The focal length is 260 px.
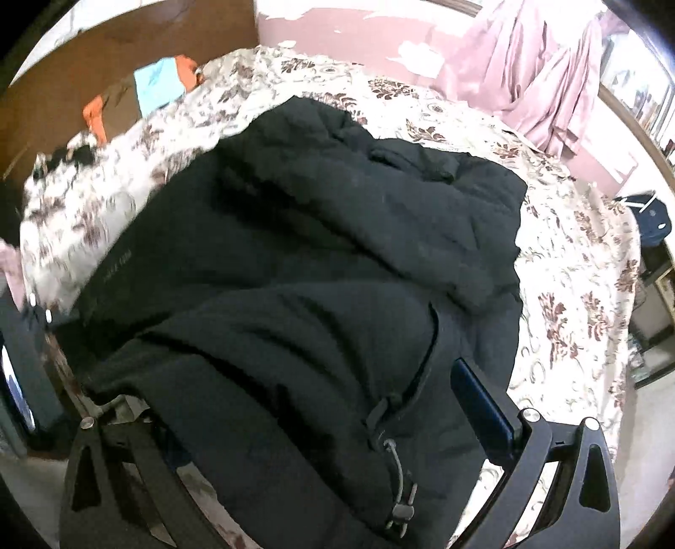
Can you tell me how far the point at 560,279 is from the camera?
0.423 meters

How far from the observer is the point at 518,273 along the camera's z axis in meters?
0.347

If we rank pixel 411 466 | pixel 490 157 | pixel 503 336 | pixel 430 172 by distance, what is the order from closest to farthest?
1. pixel 411 466
2. pixel 503 336
3. pixel 430 172
4. pixel 490 157

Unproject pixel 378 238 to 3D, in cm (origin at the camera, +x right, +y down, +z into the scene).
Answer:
(4.4, -5.2, 28.5)

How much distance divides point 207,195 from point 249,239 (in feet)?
0.334

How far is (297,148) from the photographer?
36.0cm

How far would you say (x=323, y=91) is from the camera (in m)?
0.567

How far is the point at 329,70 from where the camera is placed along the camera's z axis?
0.768 meters

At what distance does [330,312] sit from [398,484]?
16.9 centimetres

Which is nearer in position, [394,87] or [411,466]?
[411,466]

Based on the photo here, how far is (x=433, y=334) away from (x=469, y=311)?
66 millimetres

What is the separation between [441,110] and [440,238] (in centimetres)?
70.6

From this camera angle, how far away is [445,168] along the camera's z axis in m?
0.391

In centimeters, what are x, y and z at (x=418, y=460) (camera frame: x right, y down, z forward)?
(7.6, 16.7, 20.0)

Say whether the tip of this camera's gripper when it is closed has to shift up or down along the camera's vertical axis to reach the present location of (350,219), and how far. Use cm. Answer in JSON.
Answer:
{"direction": "up", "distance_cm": 11.1}

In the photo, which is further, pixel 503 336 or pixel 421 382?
pixel 503 336

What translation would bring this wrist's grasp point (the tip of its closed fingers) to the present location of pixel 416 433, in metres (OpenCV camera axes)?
(0.073, 0.103, 0.081)

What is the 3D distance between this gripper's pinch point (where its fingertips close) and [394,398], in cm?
10.8

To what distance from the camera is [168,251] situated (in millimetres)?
268

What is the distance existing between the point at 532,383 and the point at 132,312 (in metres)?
0.551

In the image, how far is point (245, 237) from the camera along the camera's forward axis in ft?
1.008

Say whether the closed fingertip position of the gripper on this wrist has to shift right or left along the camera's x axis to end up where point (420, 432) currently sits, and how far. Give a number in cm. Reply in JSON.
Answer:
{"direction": "right", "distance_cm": 7.6}

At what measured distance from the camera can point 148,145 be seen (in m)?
0.498

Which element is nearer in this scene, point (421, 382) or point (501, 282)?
point (421, 382)

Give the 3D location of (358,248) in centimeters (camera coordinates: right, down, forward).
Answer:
(2.2, -4.3, 29.6)

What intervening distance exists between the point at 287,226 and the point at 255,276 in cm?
8.1

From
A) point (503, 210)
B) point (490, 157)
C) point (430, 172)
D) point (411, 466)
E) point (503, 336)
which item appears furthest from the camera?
point (490, 157)
